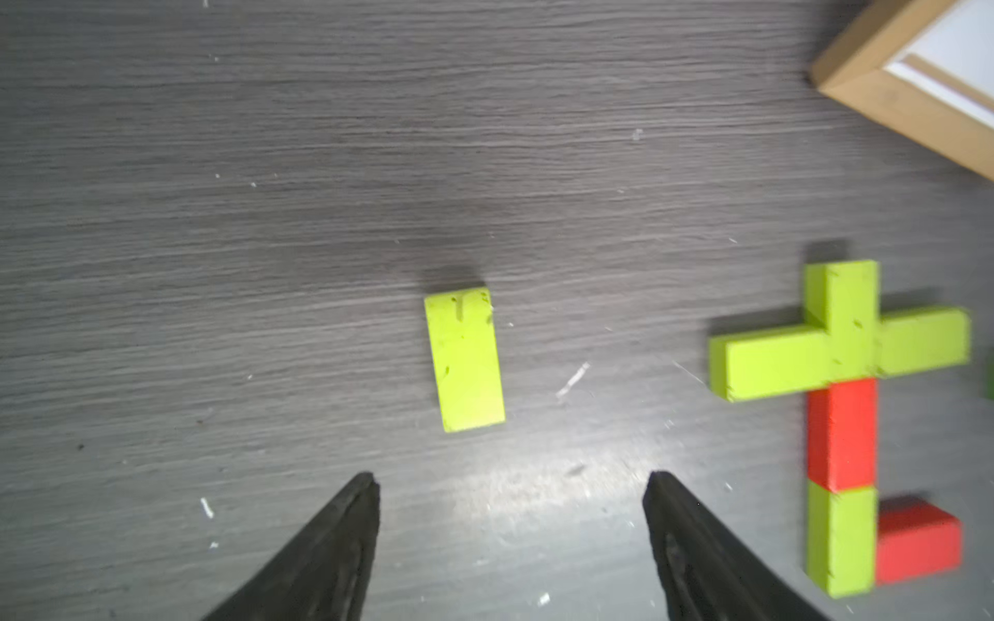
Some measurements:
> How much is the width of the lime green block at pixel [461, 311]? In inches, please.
About 1.1 inches.
